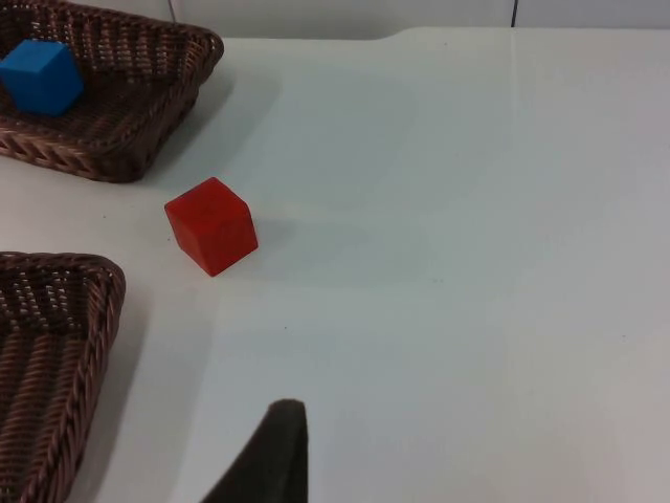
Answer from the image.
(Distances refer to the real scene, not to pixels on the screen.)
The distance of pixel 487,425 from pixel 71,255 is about 0.304 meters.
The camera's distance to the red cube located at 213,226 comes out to 0.481 meters.
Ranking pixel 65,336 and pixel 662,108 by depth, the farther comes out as pixel 662,108.
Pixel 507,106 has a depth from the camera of 0.628 meters.
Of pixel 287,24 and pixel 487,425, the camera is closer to pixel 487,425.
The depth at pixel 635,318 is 0.457 meters.
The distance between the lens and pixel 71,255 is 0.448 meters.
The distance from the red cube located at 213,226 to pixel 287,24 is 0.377 meters.
